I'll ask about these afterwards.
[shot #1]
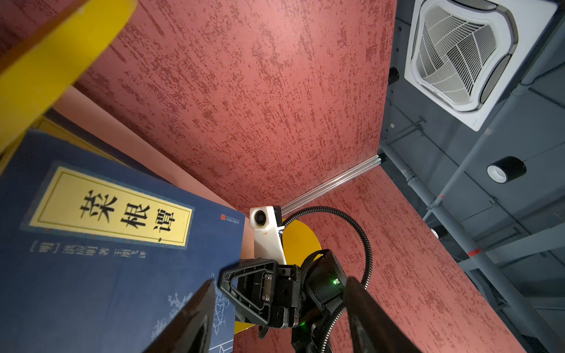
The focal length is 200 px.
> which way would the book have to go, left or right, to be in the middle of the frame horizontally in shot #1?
Right.
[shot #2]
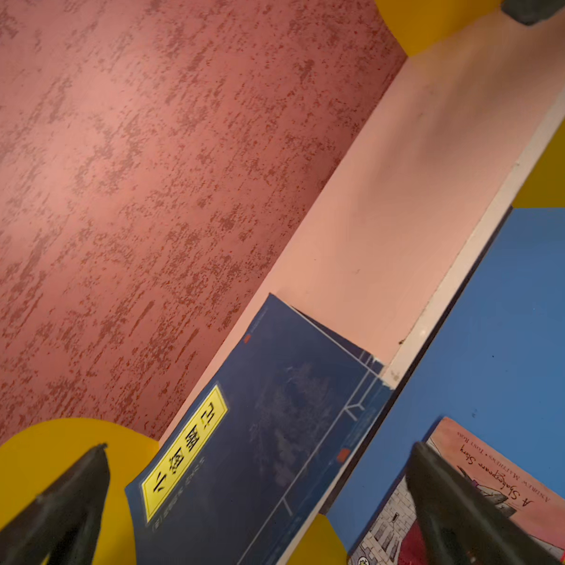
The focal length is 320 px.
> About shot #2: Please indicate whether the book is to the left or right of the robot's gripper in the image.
Right.
